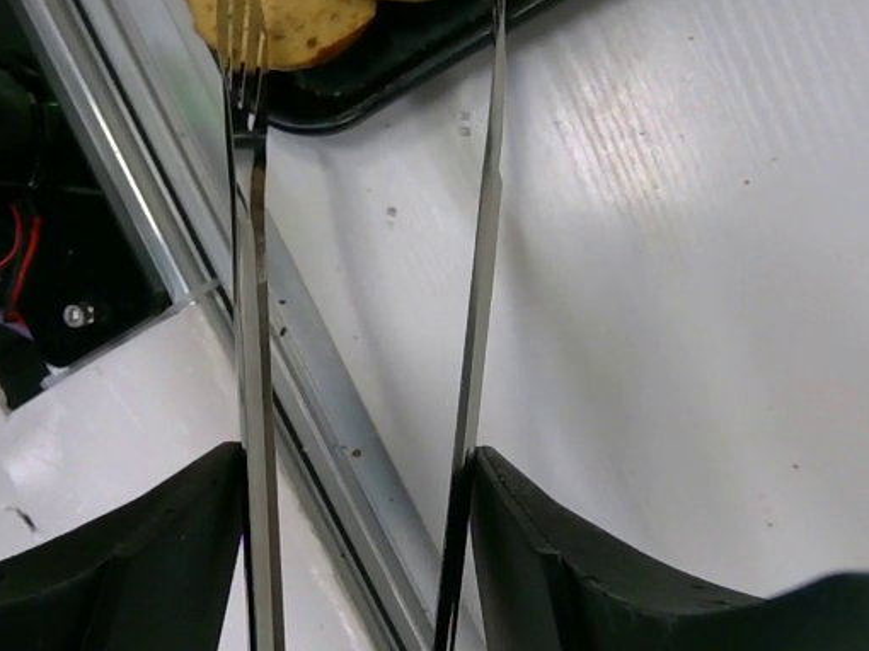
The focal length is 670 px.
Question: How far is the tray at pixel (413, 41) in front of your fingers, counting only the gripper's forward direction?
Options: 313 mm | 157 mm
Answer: 157 mm

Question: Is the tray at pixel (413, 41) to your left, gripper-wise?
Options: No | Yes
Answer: No

